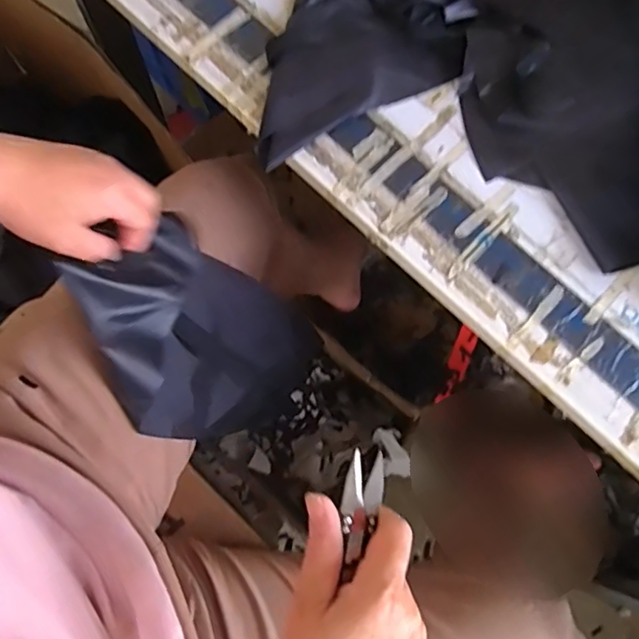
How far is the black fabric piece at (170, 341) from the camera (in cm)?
56.9
